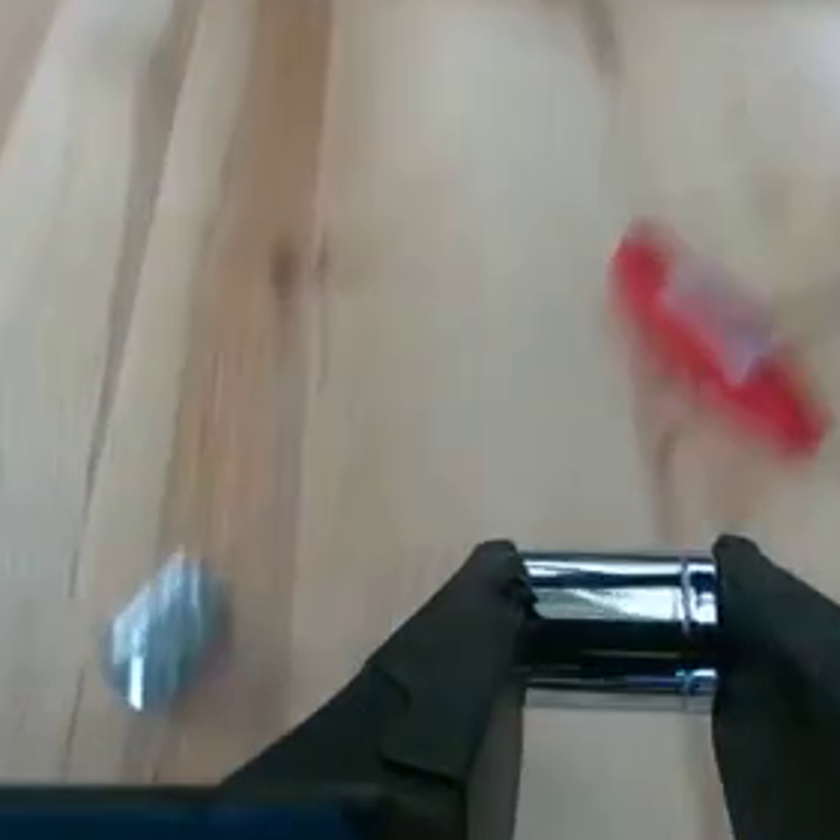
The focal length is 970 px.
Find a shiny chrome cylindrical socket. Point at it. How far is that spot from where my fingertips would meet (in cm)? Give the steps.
Where the fingertips would meet: at (628, 590), depth ≈ 11.0 cm
Shiny chrome cylindrical socket: at (623, 638), depth ≈ 9.5 cm
Ahead = object depth − fingertip depth = 9.5 − 11.0 = -1.5 cm
Right of the fingertips ≈ -0.2 cm
Down from the fingertips ≈ 0.2 cm
Distance = √(ahead² + right² + down²) = √((-1.5)² + (-0.2)² + 0.2²) = 1.5 cm
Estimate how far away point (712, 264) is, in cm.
28.9
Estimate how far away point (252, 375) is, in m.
0.237
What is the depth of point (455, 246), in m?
0.276
